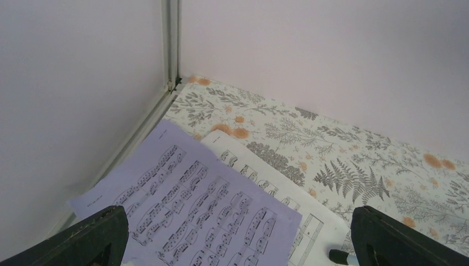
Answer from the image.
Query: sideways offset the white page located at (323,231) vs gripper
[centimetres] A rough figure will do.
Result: 14cm right
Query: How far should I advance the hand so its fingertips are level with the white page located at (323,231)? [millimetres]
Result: 216mm
